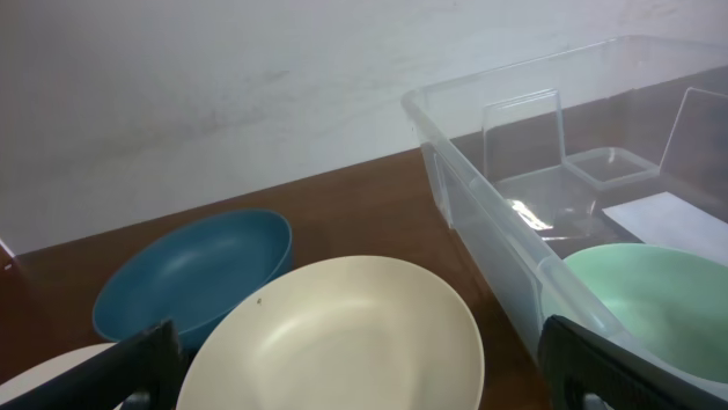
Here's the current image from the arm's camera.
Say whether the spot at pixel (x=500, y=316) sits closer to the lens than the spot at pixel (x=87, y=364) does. no
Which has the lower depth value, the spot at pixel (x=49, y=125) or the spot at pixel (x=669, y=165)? the spot at pixel (x=669, y=165)
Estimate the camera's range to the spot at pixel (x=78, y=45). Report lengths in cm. about 49.0 centimeters
